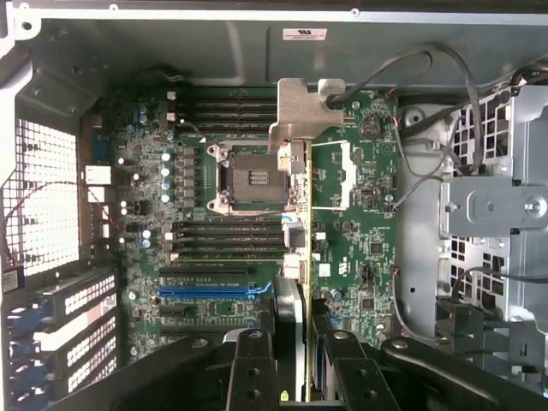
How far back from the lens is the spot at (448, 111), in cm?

35.5 cm

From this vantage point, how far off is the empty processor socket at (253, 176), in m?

0.341 m

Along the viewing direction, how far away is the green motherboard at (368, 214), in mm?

347 mm

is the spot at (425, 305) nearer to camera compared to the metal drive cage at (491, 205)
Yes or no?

no

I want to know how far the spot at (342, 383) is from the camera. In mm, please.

80 mm

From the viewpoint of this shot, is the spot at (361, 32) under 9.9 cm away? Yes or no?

no

